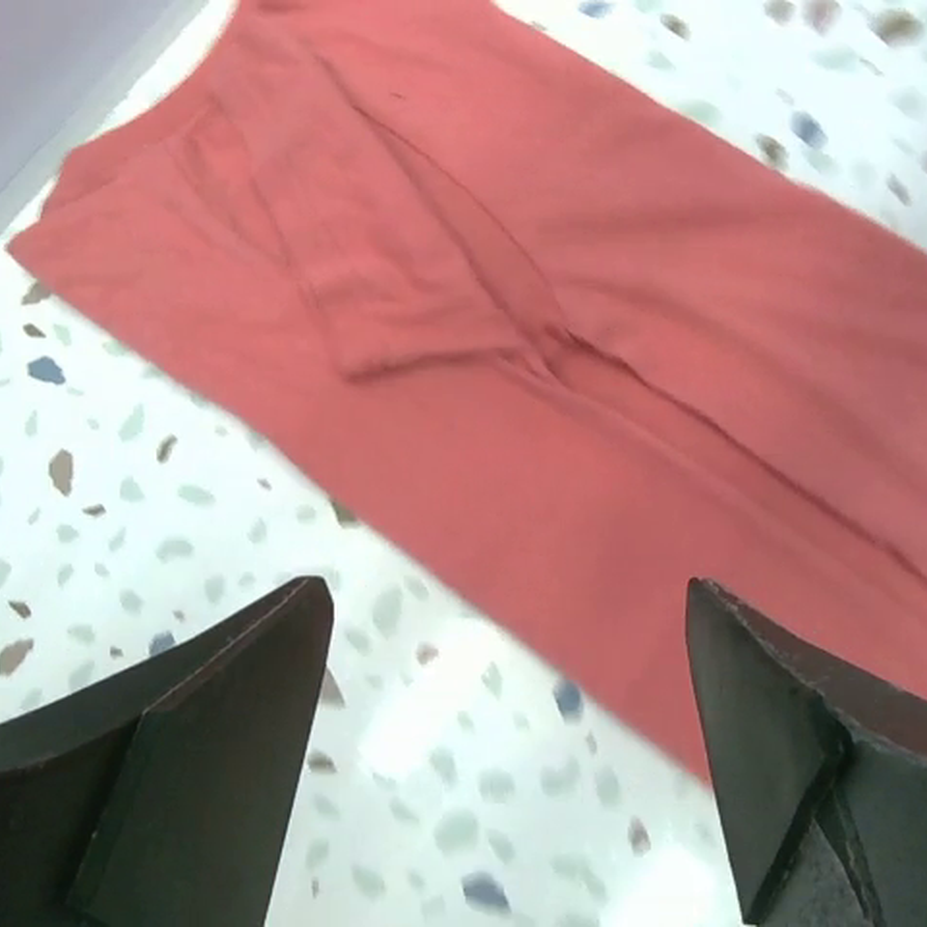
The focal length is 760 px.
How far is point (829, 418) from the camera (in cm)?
34.2
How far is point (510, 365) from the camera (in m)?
0.350
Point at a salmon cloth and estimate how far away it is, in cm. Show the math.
Pixel: (597, 362)
Endpoints: (506, 627), (774, 175)
Size in the image = sqrt((774 - 506)^2 + (627 - 175)^2) = 525 px
Real size: about 24.7 cm
Distance from the camera = focal length * real size / size in the image = 760 * 24.7 / 525 = 35.8 cm
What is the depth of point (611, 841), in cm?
32.1
